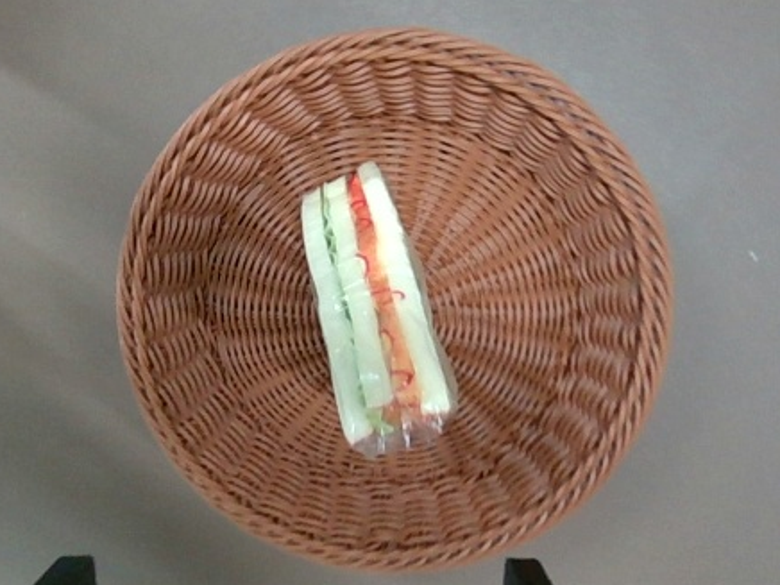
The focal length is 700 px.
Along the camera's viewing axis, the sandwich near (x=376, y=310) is 12.8 inches out.
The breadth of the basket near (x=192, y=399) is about 11.4 inches.
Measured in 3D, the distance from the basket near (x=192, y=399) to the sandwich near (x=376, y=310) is 5.7 inches.
